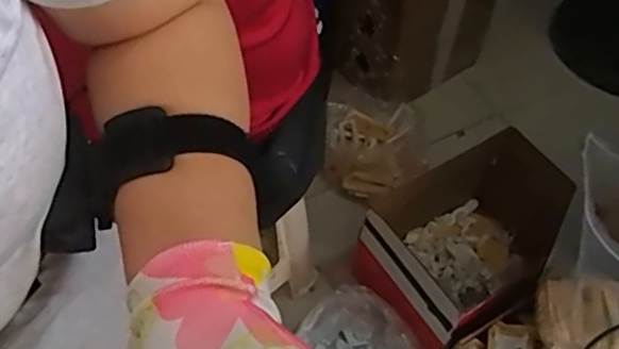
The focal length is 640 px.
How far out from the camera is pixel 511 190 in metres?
1.32

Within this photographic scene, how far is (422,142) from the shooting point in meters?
1.51

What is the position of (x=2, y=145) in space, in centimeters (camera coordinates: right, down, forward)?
(-11.8, -1.1, 24.7)

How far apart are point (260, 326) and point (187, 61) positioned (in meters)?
0.14

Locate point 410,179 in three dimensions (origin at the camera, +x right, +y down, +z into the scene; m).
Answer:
(0.220, 0.010, 1.395)

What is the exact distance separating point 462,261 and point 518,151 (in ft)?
0.80

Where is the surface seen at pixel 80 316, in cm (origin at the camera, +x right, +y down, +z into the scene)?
(-13.6, 8.5, 38.0)

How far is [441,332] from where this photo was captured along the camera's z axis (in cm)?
107.5

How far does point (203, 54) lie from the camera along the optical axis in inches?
13.04

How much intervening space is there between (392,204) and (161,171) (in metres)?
1.12

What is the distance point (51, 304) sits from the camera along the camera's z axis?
349mm

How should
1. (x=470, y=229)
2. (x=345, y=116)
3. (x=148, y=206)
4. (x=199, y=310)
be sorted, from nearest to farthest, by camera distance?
(x=199, y=310)
(x=148, y=206)
(x=470, y=229)
(x=345, y=116)

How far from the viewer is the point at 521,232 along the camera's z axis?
4.437 ft

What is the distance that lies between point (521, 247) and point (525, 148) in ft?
0.82

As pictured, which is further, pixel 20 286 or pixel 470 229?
pixel 470 229

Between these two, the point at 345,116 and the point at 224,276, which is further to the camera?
the point at 345,116

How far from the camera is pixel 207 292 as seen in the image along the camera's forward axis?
266 mm

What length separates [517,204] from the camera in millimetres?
1322

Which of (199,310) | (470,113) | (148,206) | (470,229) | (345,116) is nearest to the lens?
(199,310)

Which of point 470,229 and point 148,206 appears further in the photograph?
point 470,229

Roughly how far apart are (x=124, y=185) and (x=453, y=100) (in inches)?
59.67

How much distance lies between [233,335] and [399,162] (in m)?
1.21

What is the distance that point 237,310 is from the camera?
261 mm
